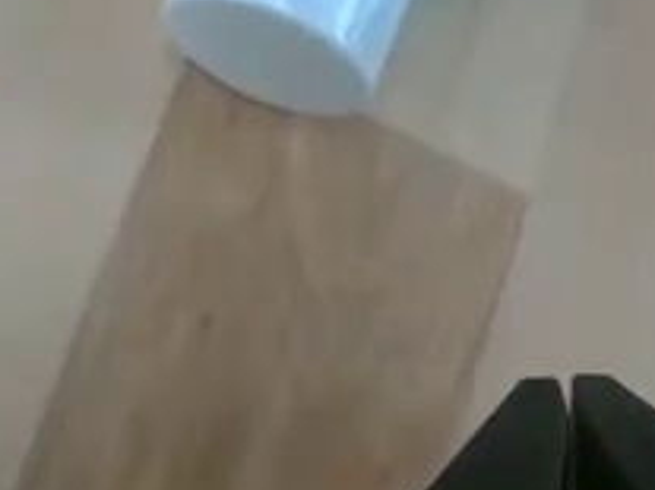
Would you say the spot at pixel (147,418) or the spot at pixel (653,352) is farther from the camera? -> the spot at pixel (653,352)
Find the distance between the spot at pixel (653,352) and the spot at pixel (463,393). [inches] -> approximately 1.2 in
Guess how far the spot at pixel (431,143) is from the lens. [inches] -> approximately 4.9 in
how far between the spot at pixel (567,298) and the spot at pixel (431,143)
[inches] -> approximately 1.1 in
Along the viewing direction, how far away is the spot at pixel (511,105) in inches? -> approximately 5.2 in
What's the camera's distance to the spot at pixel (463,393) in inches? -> approximately 4.9 in
